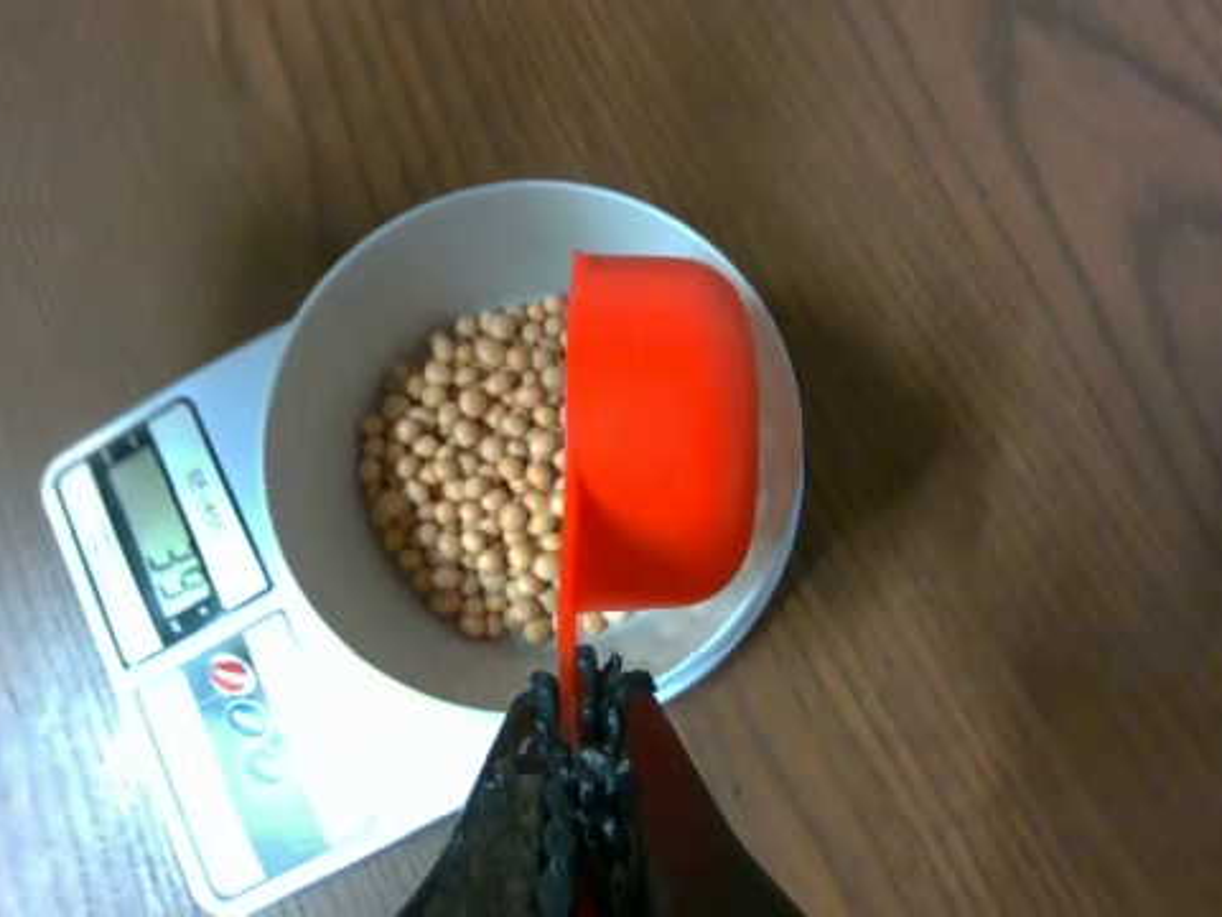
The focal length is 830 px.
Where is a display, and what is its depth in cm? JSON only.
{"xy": [174, 571], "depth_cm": 25.0}
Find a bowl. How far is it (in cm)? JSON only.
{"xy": [474, 253], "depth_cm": 20.4}
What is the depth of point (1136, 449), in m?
0.249
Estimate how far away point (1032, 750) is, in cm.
23.7
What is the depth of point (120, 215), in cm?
29.2
